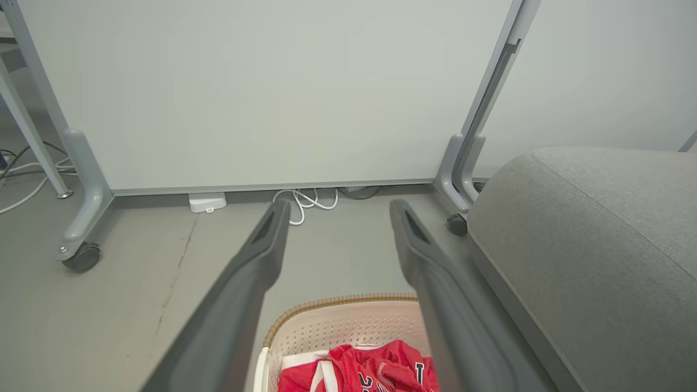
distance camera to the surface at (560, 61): 698 mm
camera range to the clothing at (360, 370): 374 mm
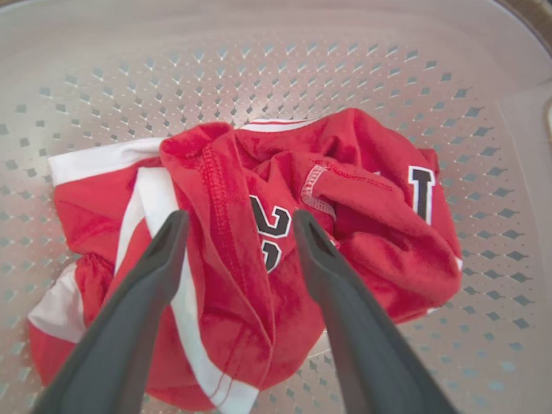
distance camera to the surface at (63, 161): 151 mm
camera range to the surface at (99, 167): 153 mm
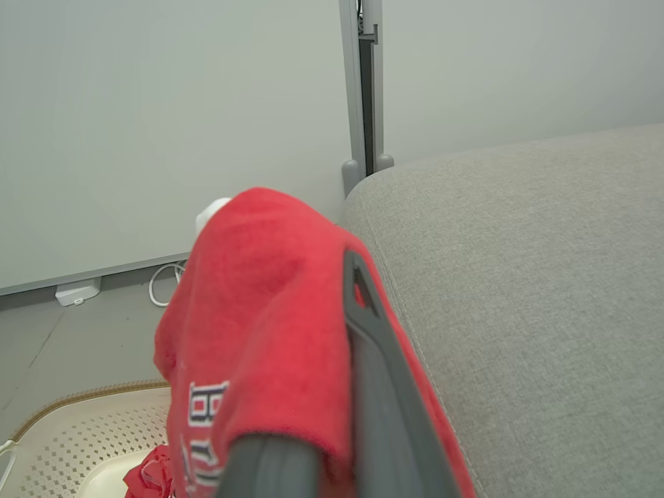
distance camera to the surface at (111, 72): 611 mm
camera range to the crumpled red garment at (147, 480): 433 mm
